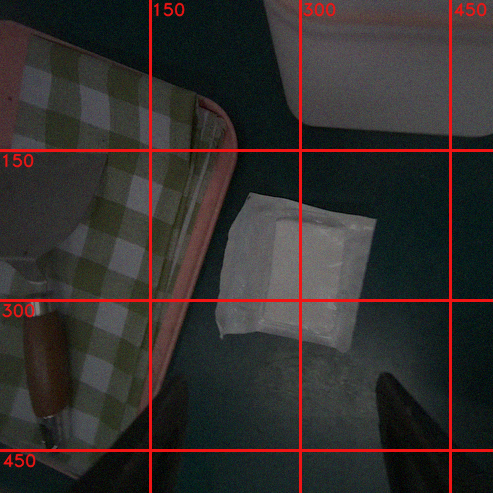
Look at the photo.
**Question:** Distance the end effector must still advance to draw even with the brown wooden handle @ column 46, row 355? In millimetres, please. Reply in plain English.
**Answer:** Still 86 mm.

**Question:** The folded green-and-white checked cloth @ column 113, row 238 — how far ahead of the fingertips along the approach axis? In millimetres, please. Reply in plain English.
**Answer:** Approx. 130 mm.

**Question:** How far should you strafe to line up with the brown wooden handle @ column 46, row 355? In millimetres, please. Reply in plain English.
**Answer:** Maybe 176 mm left.

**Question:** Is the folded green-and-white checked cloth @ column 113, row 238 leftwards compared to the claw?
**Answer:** yes

